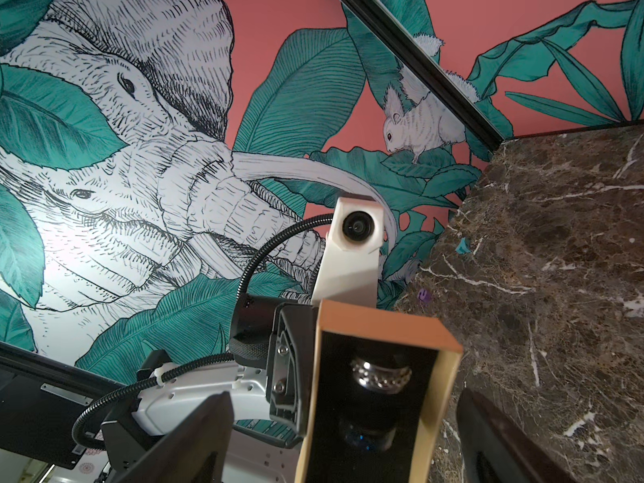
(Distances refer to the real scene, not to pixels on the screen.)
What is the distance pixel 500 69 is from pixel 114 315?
948 millimetres

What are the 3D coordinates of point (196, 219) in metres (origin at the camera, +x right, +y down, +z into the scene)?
(-0.276, -0.045, 0.626)

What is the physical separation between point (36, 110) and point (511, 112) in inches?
35.91

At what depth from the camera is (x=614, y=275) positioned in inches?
12.06

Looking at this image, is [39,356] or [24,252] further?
[39,356]

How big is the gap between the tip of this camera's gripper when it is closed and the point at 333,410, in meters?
0.004

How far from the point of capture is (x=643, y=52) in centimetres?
31.1

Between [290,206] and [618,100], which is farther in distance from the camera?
[290,206]

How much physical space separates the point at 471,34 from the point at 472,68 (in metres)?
0.068

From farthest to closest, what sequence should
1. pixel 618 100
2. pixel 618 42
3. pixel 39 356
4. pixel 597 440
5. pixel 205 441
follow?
pixel 39 356
pixel 618 100
pixel 618 42
pixel 597 440
pixel 205 441

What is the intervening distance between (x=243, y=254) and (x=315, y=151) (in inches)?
11.00

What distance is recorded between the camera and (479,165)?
2.182ft

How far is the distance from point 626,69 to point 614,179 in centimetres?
13.3

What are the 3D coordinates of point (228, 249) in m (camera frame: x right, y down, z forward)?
(-0.216, 0.018, 0.652)

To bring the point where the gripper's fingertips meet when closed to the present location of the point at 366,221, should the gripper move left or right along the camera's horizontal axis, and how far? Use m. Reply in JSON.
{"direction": "right", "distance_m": 0.021}

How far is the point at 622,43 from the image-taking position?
31.9 cm

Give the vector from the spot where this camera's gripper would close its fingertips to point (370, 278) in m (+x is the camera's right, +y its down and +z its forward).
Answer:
(0.025, -0.030, 0.081)

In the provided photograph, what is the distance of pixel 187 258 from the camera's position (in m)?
0.647

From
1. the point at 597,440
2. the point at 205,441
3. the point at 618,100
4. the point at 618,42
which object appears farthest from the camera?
the point at 618,100

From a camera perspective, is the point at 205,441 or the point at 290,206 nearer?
the point at 205,441

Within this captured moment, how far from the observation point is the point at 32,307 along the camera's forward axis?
645 millimetres

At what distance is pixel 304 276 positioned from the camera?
0.681m

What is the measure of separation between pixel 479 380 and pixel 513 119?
487mm

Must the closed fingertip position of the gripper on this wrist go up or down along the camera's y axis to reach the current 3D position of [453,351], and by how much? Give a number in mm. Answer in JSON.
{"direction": "up", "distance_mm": 21}

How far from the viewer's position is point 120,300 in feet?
2.168

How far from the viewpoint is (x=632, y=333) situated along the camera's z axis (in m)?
0.270

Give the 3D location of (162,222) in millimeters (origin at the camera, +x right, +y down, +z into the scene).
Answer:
(-347, -38, 620)
